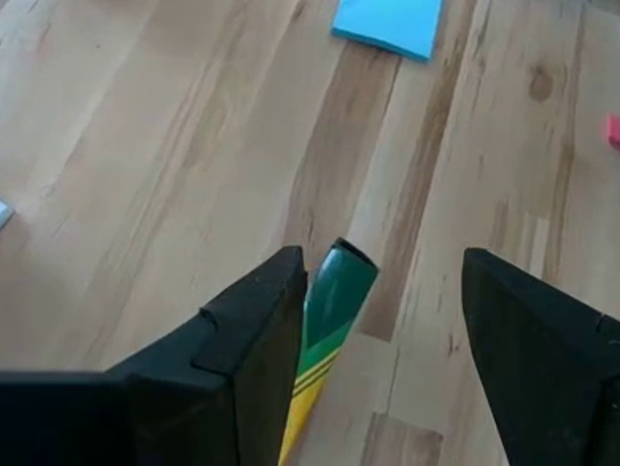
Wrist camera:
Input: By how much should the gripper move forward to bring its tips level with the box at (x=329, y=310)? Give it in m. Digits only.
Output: 0.111
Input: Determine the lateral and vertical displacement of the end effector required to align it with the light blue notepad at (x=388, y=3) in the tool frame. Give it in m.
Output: right: 0.022, up: 0.051
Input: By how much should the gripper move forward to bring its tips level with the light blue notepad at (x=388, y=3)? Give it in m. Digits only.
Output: 0.324
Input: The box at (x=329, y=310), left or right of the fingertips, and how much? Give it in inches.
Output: left: 0.7
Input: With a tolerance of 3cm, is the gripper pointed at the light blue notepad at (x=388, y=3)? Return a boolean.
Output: False
